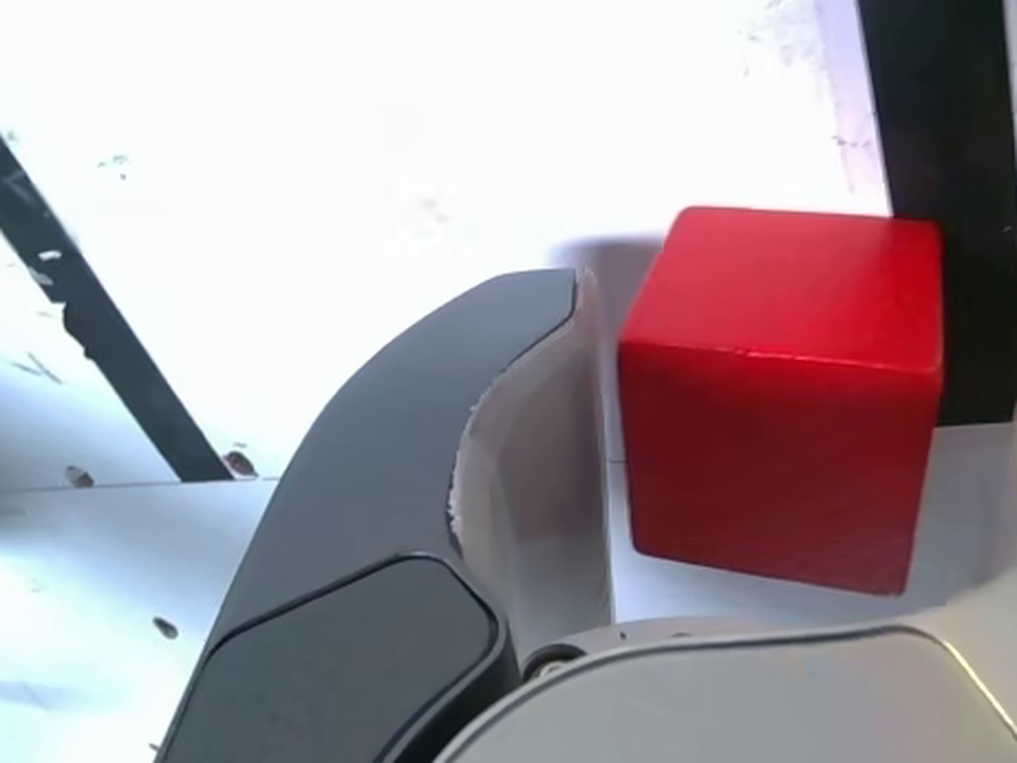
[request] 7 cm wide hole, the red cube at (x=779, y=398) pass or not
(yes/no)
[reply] yes
